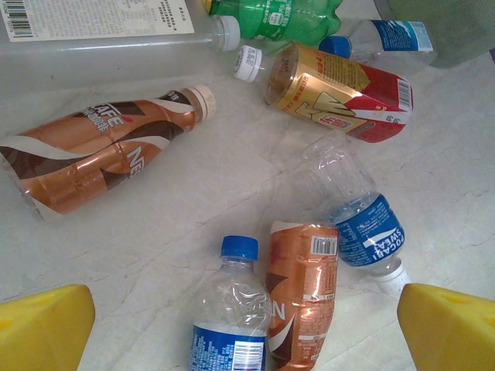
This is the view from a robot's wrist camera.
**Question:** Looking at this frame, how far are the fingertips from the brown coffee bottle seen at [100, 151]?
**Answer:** That's about 15.1 centimetres.

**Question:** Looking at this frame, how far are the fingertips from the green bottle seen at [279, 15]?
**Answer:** That's about 28.2 centimetres.

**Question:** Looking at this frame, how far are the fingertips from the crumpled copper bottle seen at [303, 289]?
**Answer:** That's about 14.9 centimetres.

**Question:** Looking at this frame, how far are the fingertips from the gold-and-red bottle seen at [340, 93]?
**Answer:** That's about 24.1 centimetres.

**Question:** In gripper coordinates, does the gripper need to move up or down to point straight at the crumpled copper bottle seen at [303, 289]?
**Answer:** It's down.

